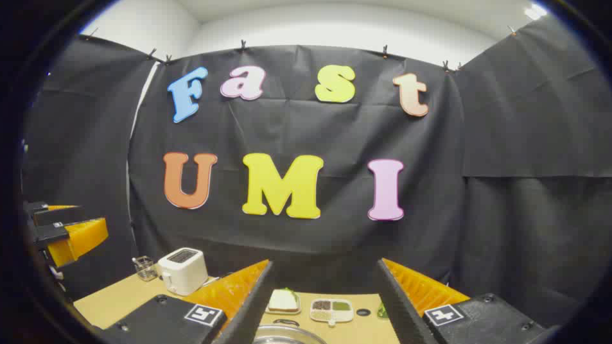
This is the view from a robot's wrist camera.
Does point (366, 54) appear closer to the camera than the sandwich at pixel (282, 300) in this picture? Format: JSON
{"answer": false}
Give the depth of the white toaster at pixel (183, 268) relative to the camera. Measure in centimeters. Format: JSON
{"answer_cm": 59.2}
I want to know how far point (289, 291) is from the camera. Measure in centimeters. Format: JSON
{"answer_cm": 69.6}
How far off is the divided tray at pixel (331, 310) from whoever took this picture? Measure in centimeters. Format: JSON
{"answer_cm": 59.0}
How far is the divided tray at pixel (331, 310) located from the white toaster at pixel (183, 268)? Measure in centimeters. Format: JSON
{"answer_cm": 57.5}
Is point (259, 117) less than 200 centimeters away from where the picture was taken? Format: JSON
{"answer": true}
